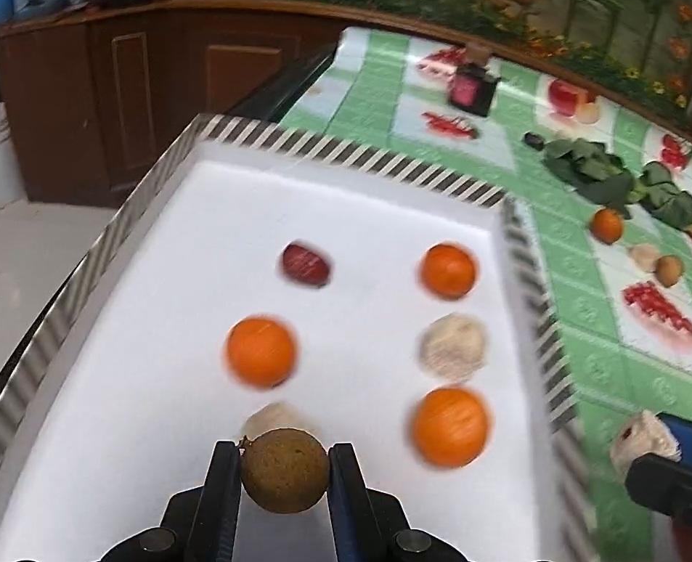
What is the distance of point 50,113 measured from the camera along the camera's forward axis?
1.20 meters

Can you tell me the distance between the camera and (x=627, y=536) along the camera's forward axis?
17.0 cm

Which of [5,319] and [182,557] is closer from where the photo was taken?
[182,557]

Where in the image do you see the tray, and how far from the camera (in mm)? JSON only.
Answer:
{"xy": [157, 226], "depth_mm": 247}

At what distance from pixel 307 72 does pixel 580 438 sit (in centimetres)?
50.6

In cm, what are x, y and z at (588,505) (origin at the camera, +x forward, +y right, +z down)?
(14.4, 10.1, 8.3)

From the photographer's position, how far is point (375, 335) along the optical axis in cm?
22.6

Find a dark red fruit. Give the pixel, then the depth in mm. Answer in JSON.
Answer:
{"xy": [307, 263], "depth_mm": 231}

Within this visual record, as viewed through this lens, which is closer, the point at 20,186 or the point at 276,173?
the point at 276,173

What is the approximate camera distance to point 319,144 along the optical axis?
298mm

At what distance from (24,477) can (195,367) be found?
0.09m

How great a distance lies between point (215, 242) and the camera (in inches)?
9.82

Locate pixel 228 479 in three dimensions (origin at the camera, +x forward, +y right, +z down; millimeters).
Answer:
(93, -27, 46)

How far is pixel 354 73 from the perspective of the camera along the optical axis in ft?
1.90

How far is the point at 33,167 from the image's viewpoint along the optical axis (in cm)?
135.1

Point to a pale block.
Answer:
(277, 419)

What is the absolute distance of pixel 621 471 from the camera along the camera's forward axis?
0.423ft

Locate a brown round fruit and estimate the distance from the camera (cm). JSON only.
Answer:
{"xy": [285, 481], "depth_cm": 10.4}

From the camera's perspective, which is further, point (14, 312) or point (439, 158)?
point (14, 312)

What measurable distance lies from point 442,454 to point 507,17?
4.615 feet

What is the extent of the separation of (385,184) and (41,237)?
1.51 m
